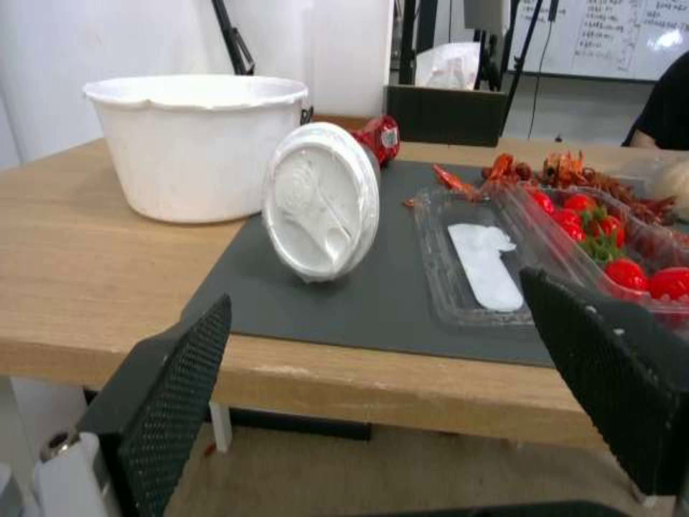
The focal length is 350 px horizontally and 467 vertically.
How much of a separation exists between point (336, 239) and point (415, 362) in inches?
3.22

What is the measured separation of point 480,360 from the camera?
218 mm

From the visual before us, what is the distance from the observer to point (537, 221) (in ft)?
1.02

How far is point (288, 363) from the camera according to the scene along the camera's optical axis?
216 millimetres

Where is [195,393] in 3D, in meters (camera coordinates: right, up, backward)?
(-0.039, -0.026, -0.092)

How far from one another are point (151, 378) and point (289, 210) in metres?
0.18

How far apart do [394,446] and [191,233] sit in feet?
3.00

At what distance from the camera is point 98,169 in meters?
0.48

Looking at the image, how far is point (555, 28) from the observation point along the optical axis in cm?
218.9

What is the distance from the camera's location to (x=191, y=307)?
0.835ft

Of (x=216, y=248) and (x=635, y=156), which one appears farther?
(x=635, y=156)

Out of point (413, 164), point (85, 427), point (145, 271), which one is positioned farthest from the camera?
point (413, 164)

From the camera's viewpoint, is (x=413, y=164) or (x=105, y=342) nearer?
(x=105, y=342)

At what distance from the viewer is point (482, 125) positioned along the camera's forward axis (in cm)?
66.9

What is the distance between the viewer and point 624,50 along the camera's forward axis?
2196 millimetres

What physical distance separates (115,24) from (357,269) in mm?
792

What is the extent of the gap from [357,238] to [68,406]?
3.871 feet

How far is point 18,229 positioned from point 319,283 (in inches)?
12.30

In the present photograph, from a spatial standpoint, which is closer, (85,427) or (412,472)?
(85,427)

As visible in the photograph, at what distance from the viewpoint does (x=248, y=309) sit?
9.95 inches

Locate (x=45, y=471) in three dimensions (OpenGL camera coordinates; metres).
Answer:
(-0.052, -0.027, -0.060)

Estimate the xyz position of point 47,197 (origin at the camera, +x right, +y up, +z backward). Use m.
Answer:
(-0.347, 0.057, -0.404)

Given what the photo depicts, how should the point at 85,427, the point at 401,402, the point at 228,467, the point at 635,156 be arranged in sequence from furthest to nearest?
the point at 228,467 > the point at 635,156 > the point at 401,402 > the point at 85,427
